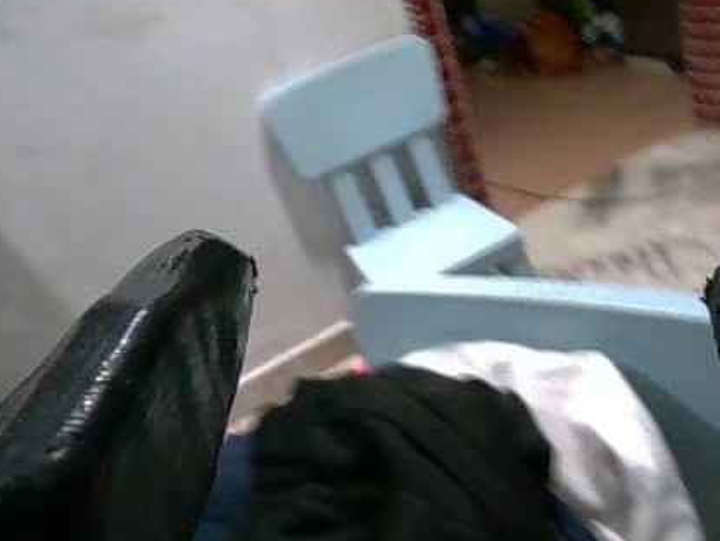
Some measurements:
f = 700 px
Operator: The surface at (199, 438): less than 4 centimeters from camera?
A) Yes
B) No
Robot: B) No
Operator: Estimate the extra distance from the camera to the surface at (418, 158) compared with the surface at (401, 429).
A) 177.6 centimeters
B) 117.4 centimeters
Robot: B) 117.4 centimeters
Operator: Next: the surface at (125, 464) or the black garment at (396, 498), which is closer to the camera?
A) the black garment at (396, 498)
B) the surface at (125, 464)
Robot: B) the surface at (125, 464)
